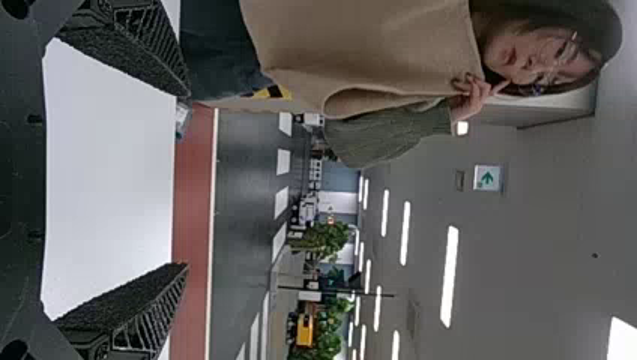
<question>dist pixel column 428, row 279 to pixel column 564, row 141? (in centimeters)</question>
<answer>Roughly 326.5 cm in a straight line.</answer>
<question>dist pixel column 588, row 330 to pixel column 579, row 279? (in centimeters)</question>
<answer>Roughly 29.6 cm in a straight line.</answer>
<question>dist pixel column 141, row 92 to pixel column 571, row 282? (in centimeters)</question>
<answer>Roughly 264.2 cm in a straight line.</answer>
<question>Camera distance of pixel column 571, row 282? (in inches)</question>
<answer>About 82.8 in from the camera.</answer>
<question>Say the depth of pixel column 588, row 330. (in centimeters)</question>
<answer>Depth: 195.7 cm.</answer>
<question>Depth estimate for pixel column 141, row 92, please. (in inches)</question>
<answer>That's 18.1 in.</answer>
